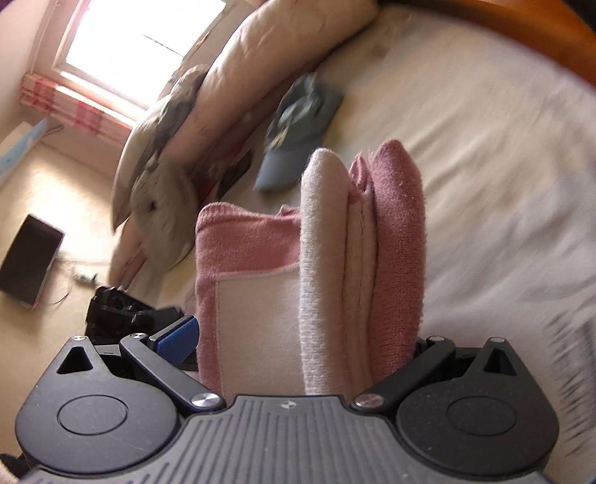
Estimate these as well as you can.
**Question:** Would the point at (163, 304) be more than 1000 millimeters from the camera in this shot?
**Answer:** no

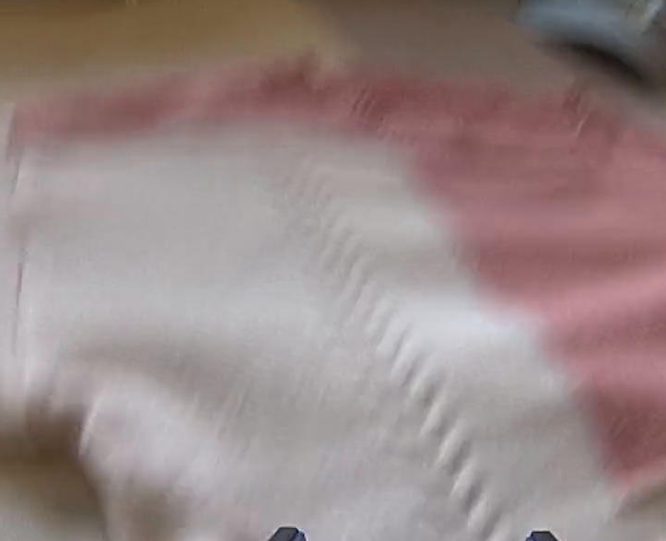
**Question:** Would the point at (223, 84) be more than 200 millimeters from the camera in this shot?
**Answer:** yes

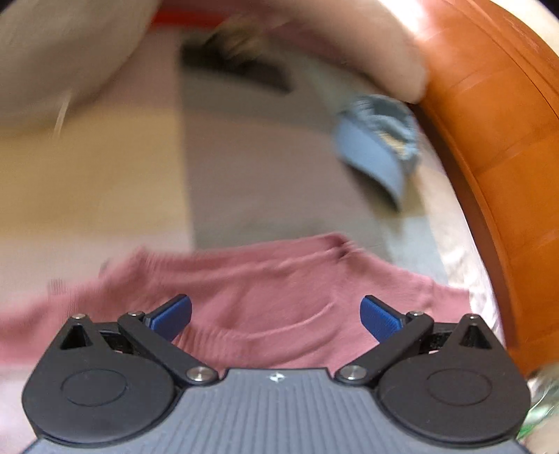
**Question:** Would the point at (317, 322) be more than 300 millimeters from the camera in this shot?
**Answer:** no

